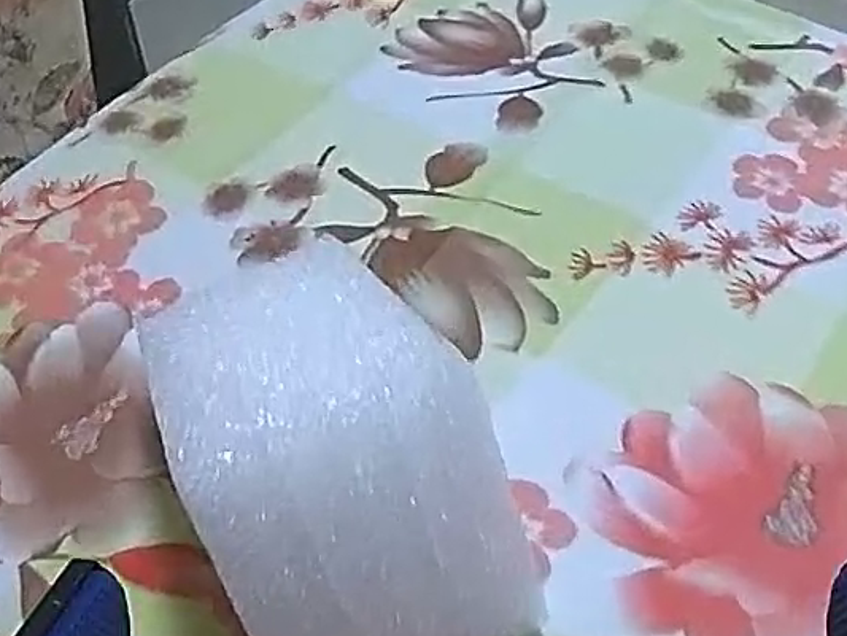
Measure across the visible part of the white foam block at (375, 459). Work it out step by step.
True span ≈ 5.2 cm
Edges: (201, 544), (486, 406)
Span in pixels = √((486 - 201)² + (544 - 406)²) = 317 px
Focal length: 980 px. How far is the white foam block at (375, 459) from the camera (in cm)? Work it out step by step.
Distance = focal length · true span / span in pixels = 980 · 5.2 / 317 = 16.1 cm
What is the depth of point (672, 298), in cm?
24.2
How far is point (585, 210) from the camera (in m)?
0.27
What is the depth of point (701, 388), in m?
0.22
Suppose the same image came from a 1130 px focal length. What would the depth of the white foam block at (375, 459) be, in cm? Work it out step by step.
Distance = focal length · true span / span in pixels = 1130 · 5.2 / 317 = 18.5 cm
